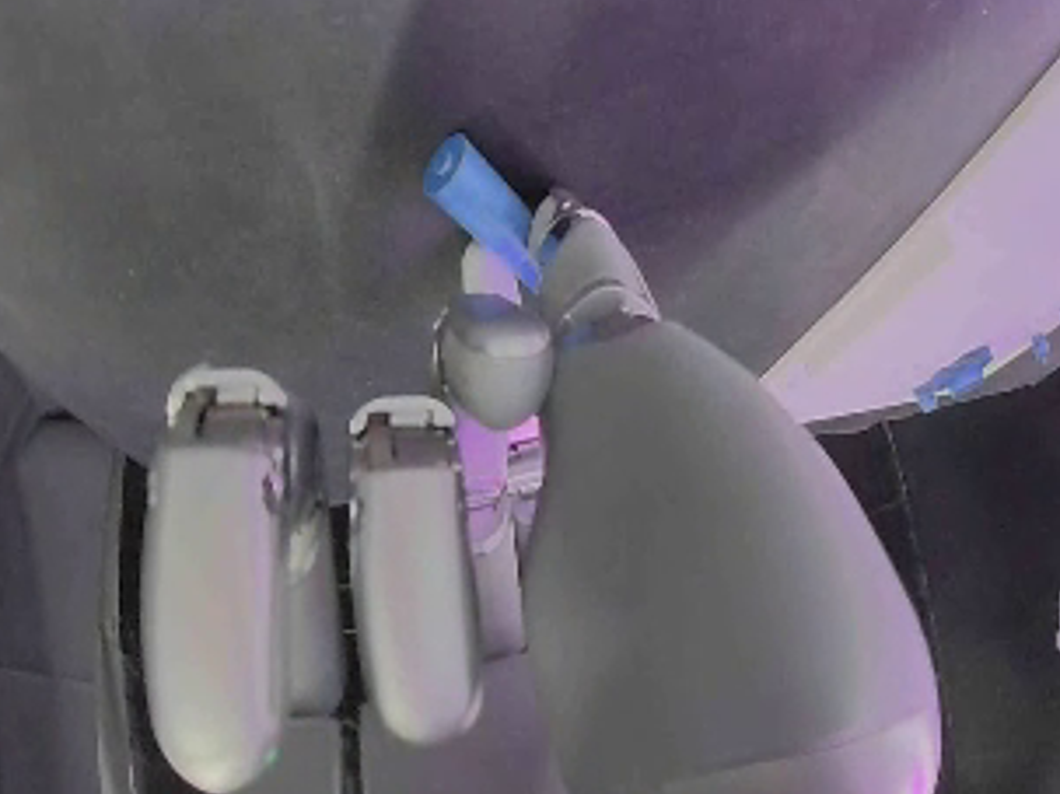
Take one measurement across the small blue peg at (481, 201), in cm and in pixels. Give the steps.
Actual size ≈ 3.0 cm
Opposite edges: (433, 153), (527, 247)
Size in pixels = √((527 - 433)² + (247 - 153)²) = 133 px
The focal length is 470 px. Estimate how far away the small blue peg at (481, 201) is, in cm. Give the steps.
Depth = focal length × actual size / size in pixels = 470 × 3.0 / 133 = 10.6 cm
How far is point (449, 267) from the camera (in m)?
0.14
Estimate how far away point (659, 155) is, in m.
0.12
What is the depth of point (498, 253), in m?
0.12
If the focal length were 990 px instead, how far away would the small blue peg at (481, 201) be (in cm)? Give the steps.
Depth = focal length × actual size / size in pixels = 990 × 3.0 / 133 = 22.3 cm
